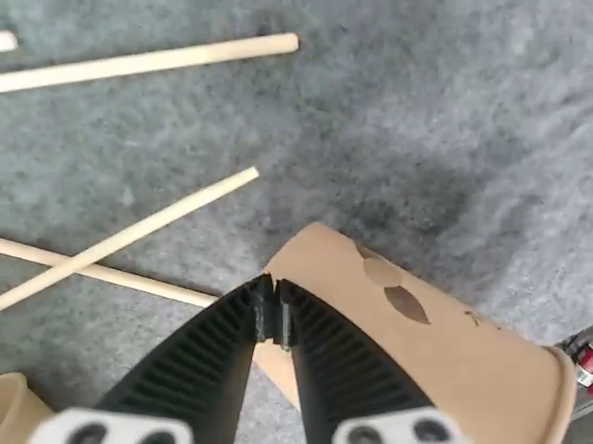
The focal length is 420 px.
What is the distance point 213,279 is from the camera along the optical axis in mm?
179

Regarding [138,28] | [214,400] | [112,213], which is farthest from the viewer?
[112,213]

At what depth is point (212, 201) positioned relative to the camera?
0.17m

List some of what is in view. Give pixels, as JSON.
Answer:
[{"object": "paper cup", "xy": [416, 351]}]

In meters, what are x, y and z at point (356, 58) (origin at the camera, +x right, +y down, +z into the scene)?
(0.018, -0.058, 0.148)

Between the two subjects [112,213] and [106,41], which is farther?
[112,213]

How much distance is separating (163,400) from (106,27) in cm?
12.4

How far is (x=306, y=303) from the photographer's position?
0.12m

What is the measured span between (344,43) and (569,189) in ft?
0.35

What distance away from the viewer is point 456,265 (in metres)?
0.18

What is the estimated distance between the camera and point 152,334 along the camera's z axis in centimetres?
19.0

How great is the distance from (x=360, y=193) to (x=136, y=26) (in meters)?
0.10

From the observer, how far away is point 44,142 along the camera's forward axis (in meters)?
0.16

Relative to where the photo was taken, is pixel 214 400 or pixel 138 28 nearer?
pixel 214 400

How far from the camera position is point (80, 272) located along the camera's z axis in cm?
17.2

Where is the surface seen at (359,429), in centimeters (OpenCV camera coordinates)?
(0.9, 3.7, 7.4)

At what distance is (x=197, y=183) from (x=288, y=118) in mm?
43

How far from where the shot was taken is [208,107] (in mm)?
153
